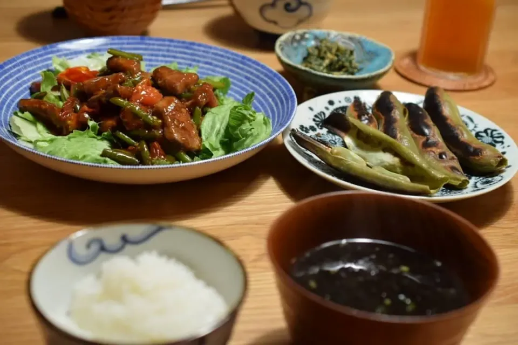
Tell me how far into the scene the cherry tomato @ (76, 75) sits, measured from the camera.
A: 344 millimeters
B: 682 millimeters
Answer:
B: 682 millimeters
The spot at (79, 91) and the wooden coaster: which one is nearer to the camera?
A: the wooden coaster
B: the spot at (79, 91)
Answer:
B: the spot at (79, 91)
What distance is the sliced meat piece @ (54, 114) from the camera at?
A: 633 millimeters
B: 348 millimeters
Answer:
A: 633 millimeters
